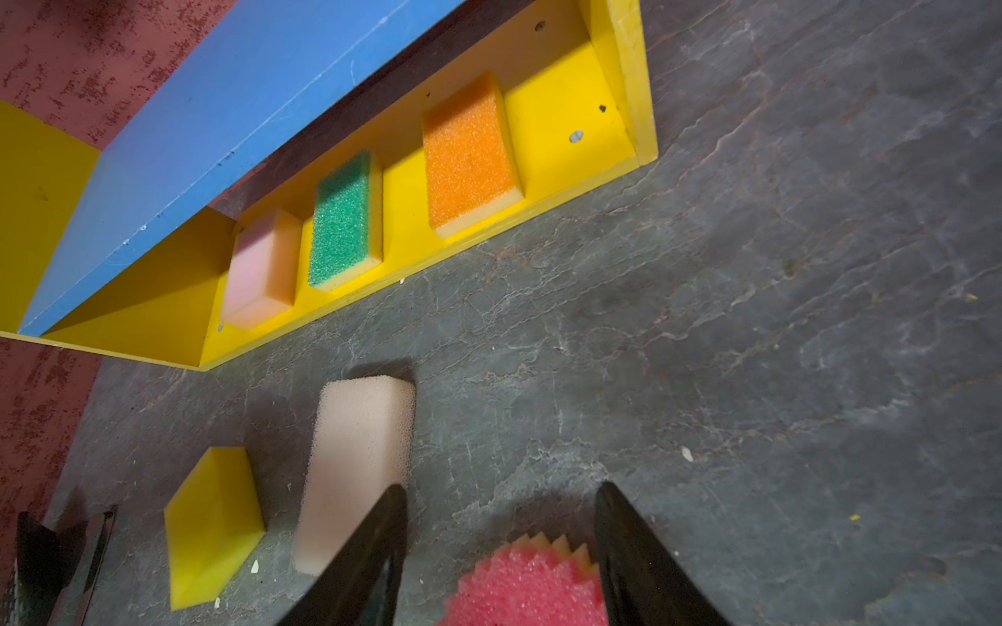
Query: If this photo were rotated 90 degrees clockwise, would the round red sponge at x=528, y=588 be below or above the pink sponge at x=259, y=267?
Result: Below
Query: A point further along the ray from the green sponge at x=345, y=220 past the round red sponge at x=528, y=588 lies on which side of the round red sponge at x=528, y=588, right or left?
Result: Right
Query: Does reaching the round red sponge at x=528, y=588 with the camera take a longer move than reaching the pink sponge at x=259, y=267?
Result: No
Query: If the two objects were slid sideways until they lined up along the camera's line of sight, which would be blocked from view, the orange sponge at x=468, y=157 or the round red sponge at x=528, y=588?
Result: The orange sponge
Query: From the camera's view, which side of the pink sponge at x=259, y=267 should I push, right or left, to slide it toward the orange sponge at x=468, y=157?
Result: Left
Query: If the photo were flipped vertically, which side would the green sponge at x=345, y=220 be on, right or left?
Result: Left
